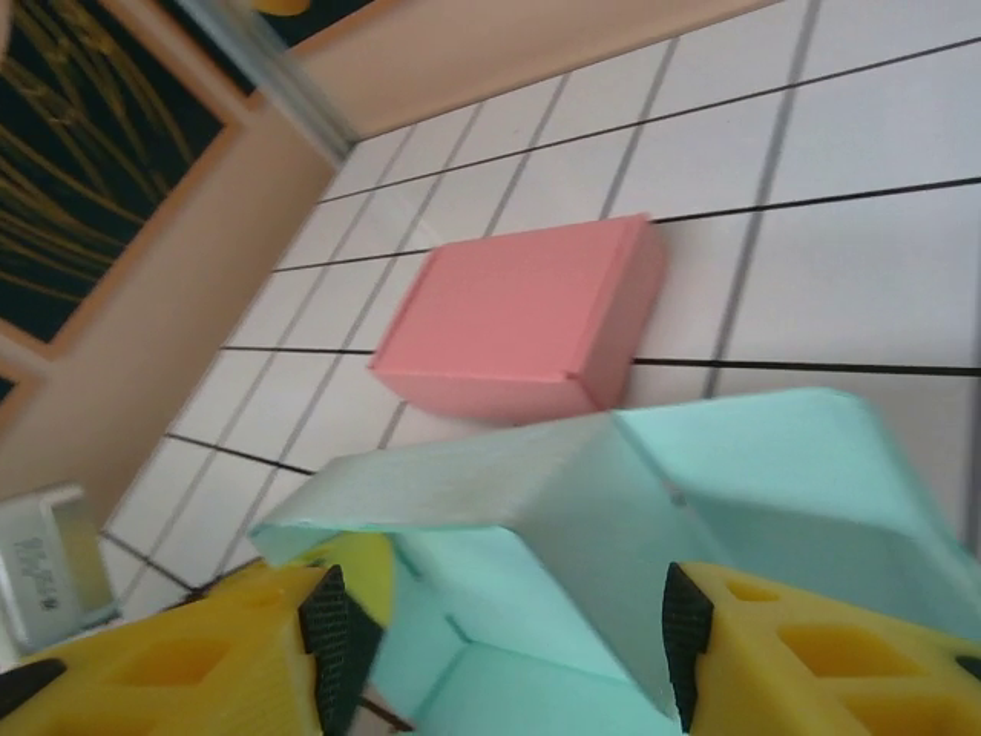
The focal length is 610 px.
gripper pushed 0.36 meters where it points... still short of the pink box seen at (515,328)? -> no
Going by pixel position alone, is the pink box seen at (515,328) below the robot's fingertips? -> No.
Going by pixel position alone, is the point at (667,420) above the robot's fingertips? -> Yes.
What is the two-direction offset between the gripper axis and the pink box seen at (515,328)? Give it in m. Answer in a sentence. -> Go 0.010 meters right and 0.046 meters down.
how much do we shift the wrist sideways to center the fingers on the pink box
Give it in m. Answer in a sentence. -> It comes to 0.010 meters right.
